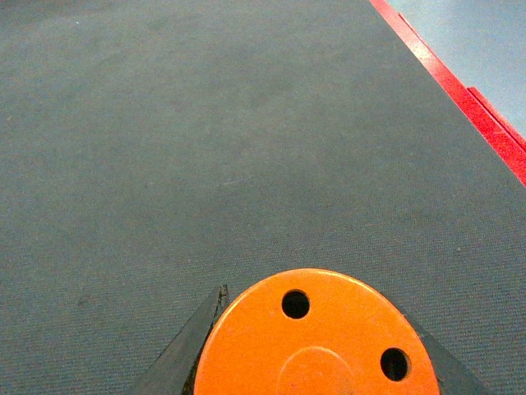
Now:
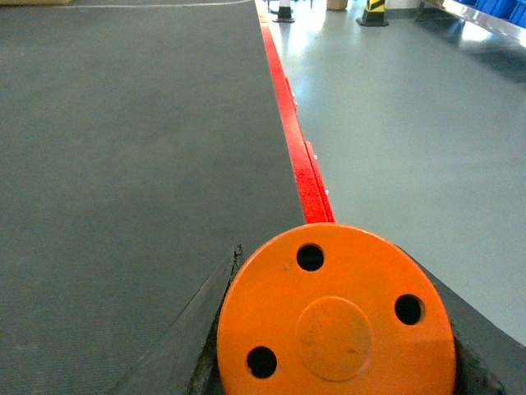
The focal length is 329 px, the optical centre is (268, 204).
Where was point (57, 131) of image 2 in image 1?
[143, 101]
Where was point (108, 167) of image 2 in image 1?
[219, 139]
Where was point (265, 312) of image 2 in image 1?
moved
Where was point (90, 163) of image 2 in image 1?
[195, 136]
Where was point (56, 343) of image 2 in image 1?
hidden
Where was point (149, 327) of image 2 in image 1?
hidden
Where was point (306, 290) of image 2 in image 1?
moved
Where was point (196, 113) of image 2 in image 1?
[304, 64]
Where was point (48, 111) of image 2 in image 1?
[126, 79]
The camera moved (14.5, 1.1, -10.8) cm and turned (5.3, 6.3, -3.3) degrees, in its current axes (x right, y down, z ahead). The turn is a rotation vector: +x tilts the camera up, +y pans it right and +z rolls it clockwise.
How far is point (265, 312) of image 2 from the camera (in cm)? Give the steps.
In image 1: it moved, so can't triangulate
Depth by eye ≈ 6.7 cm
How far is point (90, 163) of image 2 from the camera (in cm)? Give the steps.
In image 1: (195, 136)
Lens distortion: small
Corrected for the turn = (195, 136) rotated by (-5.3, -6.3, 3.3) degrees = (161, 160)
Shift in x = 161 - 90 = 71 px
Pixels from centre = 161 - 268 = -107 px
Depth = (focal length * move right - pixels from centre * move ahead) / shift = (329 * 14.5 - (-107) * (-10.8)) / 71 = (4770.5 - 1155.6) / 71 = 3614.9 / 71 = 50.9 cm
